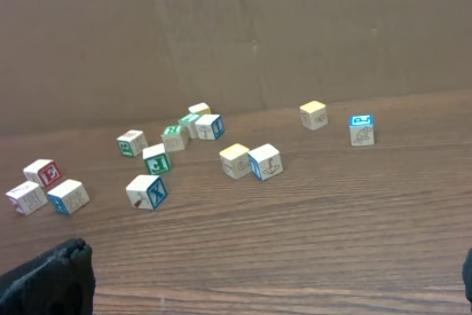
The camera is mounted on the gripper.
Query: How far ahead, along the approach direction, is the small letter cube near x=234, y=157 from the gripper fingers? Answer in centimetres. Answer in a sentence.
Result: To be level with the small letter cube near x=234, y=157, the gripper must still advance 33.2 centimetres.
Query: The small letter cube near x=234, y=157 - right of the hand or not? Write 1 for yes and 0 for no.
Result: 0
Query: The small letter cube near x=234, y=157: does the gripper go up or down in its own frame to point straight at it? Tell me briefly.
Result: Move the gripper down.
